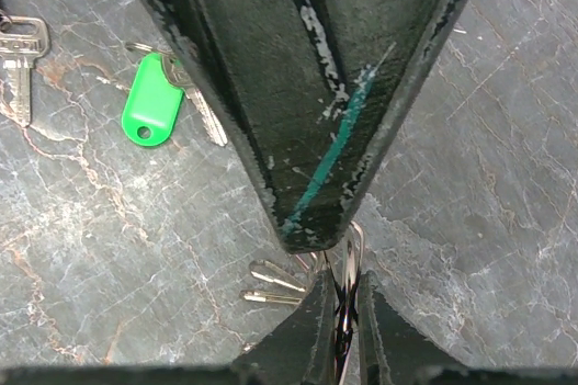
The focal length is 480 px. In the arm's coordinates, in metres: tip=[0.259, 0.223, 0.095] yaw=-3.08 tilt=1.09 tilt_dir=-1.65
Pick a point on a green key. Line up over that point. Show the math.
Green key: pixel (153, 103)
Spot straight below the gripper: (303, 292)
Error right in the image ≈ -0.074 m
Error up in the image ≈ 0.088 m
Image right, in the arm's axes = (cos(yaw), sin(yaw)) = (cos(-3.08), sin(-3.08)) = (-0.998, -0.062)
Image up, in the arm's axes = (-sin(yaw), cos(yaw)) = (0.062, -0.998)
Move = error right * image right + error up * image up = -0.074 * (-0.998, -0.062) + 0.088 * (0.062, -0.998) = (0.079, -0.083) m
New position = tip + move = (0.259, 0.223) + (0.079, -0.083) = (0.338, 0.140) m
Distance to move = sqrt(0.079^2 + (-0.083)^2) = 0.115 m
Lined up before moving (within 0.02 m)? 0.115 >= 0.02, so no
